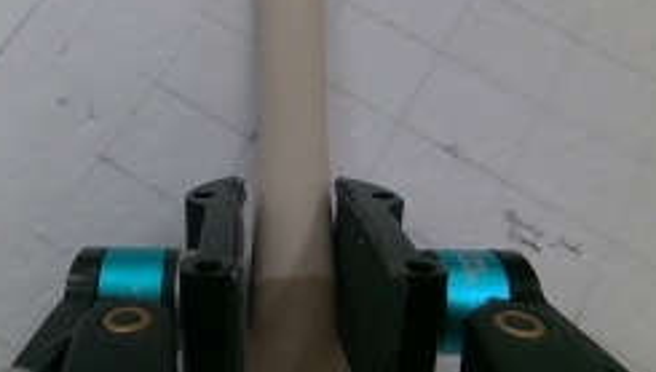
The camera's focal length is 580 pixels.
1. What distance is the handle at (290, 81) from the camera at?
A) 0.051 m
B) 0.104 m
B)
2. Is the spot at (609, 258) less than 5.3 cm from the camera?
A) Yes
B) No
B)
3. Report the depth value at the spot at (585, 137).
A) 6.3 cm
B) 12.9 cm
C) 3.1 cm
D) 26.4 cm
B)
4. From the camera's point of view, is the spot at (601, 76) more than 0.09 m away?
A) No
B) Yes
B)
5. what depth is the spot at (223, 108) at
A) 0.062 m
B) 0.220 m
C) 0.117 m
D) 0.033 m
C)
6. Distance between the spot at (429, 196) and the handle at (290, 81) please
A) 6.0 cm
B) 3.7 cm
B)
